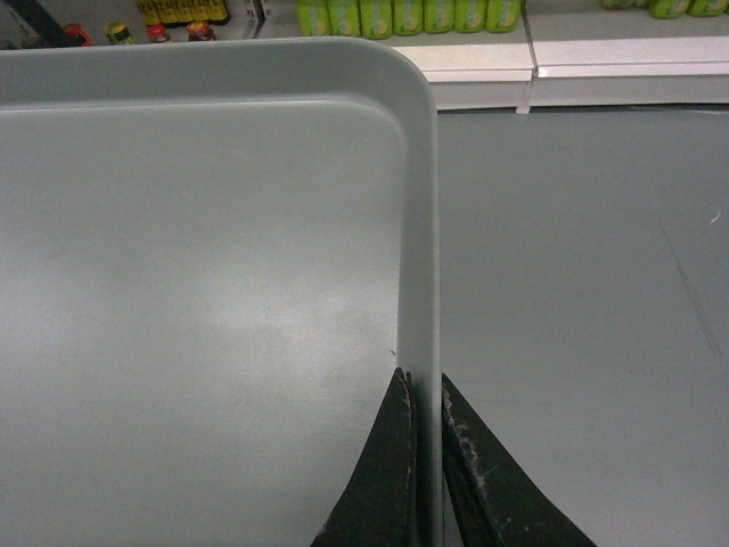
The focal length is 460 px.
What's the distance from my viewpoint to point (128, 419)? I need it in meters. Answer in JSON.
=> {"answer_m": 0.105}
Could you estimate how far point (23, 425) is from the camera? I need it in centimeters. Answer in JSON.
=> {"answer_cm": 10.7}
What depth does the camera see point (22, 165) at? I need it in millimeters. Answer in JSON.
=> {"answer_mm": 146}
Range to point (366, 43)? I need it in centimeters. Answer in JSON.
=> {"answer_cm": 12.9}
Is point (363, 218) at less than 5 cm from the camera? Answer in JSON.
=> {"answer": false}
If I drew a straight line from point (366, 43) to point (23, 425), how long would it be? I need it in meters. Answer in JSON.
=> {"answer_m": 0.132}
